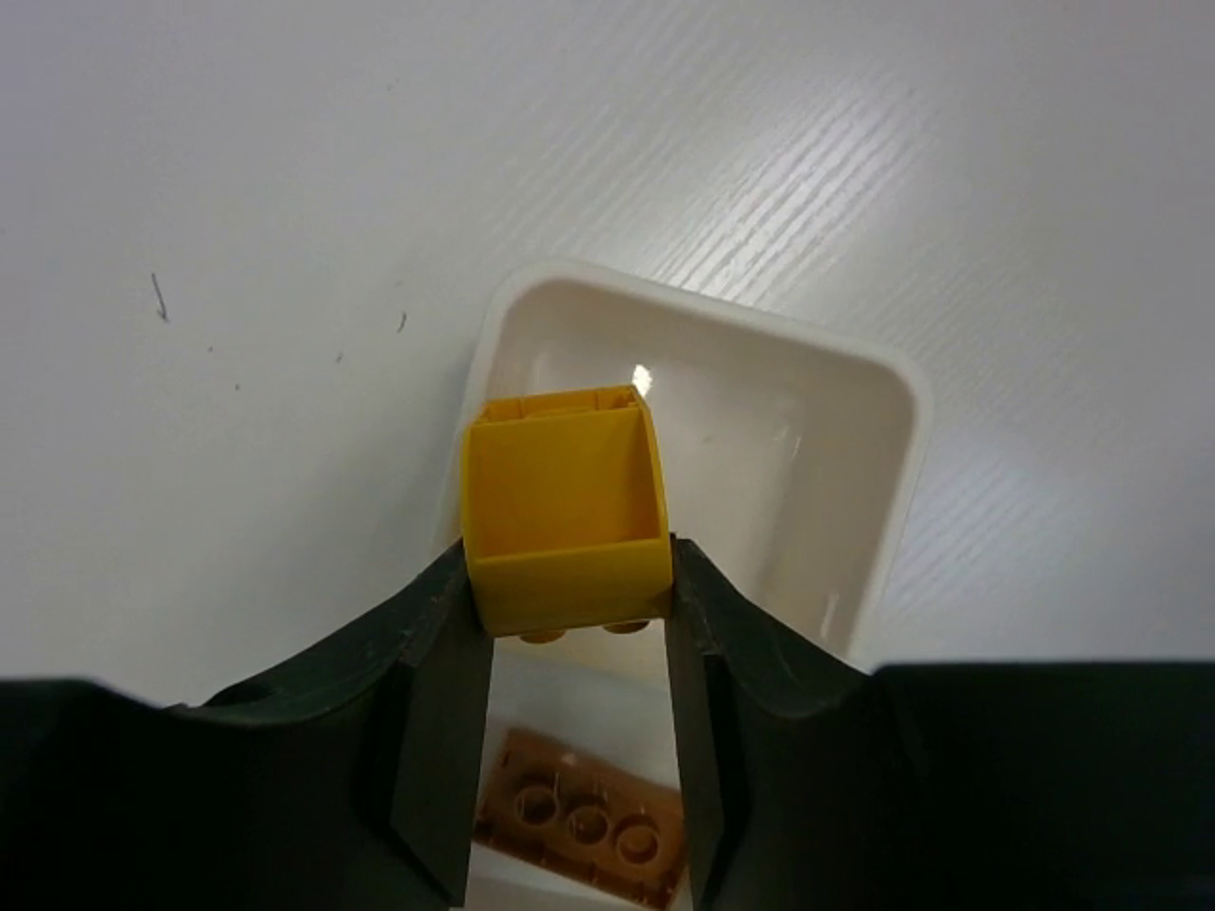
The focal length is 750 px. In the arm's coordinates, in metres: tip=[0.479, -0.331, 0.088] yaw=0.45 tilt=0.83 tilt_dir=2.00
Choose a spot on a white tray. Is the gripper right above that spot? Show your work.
White tray: pixel (790, 426)
Spot straight below the gripper: (581, 548)
Offset right in the picture ≈ 0.060 m
Offset up in the picture ≈ 0.025 m
Picture right, in the arm's axes = (cos(yaw), sin(yaw)) = (cos(0.45), sin(0.45)) = (0.900, 0.435)
Picture up, in the arm's axes = (-sin(yaw), cos(yaw)) = (-0.435, 0.900)
Move = offset right × picture right + offset up × picture up = 0.060 × (0.900, 0.435) + 0.025 × (-0.435, 0.900) = (0.043, 0.049) m
Target = tip + move = (0.479, -0.331) + (0.043, 0.049) = (0.522, -0.282) m
Length of the move = √(0.043² + 0.049²) = 0.065 m
Lined up (within 0.02 m)? 0.065 ≥ 0.02, so no
